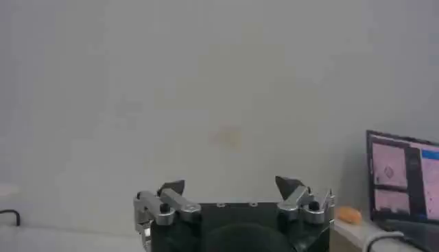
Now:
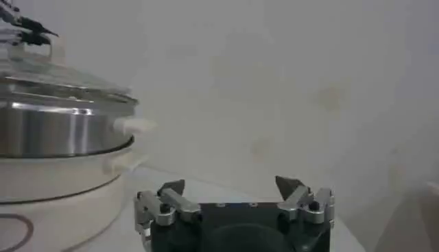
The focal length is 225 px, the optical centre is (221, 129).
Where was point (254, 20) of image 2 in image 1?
[152, 66]
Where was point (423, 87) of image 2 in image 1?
[302, 124]
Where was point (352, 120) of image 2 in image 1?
[250, 157]
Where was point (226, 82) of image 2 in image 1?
[126, 126]
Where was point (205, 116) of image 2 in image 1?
[105, 162]
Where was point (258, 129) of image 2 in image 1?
[162, 171]
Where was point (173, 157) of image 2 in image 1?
[68, 210]
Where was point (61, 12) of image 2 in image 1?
out of view
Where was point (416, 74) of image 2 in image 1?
[296, 114]
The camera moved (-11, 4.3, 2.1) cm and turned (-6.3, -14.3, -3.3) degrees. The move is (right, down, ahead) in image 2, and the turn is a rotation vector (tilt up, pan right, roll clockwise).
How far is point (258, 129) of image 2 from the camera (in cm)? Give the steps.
Same point in image 1: (162, 171)
Lens distortion: small
Corrected for the turn = (162, 171) rotated by (6.3, 14.3, 3.3) degrees = (218, 143)
Shift in x = 218 - 258 = -40 px
Pixels from centre = 218 - 221 = -3 px
Depth = (focal length × move right - pixels from centre × move ahead) / shift = (225 × (-11) - (-3) × 2.1) / (-40) = (-2475 - (-6.3)) / (-40) = -2468.7 / (-40) = 61.7 cm
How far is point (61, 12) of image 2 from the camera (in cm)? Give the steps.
Same point in image 1: out of view, so can't triangulate
Estimated depth ≈ 66.8 cm
